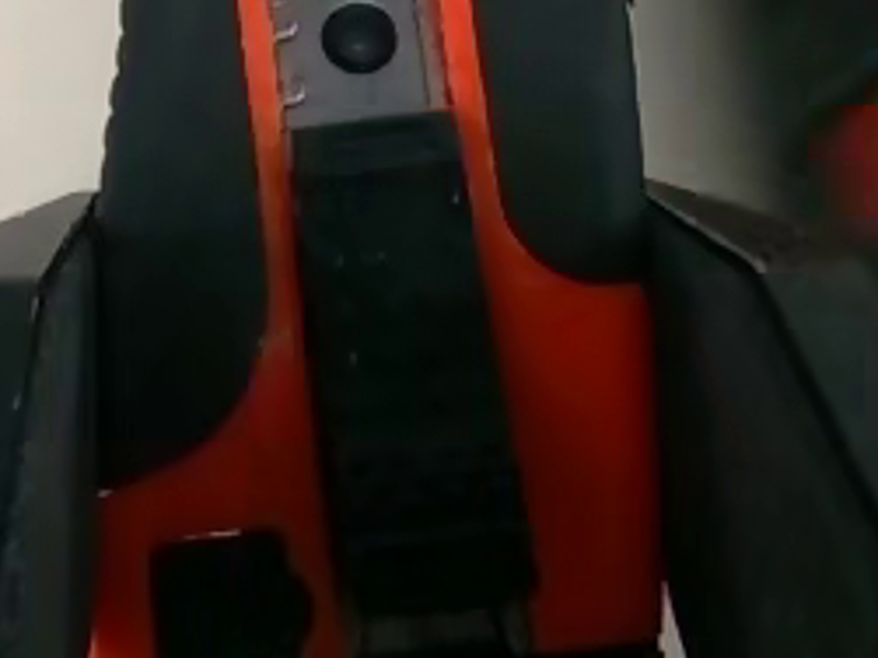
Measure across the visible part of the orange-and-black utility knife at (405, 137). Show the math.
Physical span ≈ 3.5 cm
Edge pixels: (108, 138), (636, 137)
Span in pixels = √((636 − 108)² + (138 − 137)²) = 528 px
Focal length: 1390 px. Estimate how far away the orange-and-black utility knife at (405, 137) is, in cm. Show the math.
Depth = focal length × physical span ÷ span in pixels = 1390 × 3.5 ÷ 528 = 9.2 cm
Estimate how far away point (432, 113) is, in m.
0.091
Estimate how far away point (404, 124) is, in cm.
9.1
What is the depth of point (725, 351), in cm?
7.8
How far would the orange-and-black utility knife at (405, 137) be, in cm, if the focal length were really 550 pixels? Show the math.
Depth = focal length × physical span ÷ span in pixels = 550 × 3.5 ÷ 528 = 3.6 cm
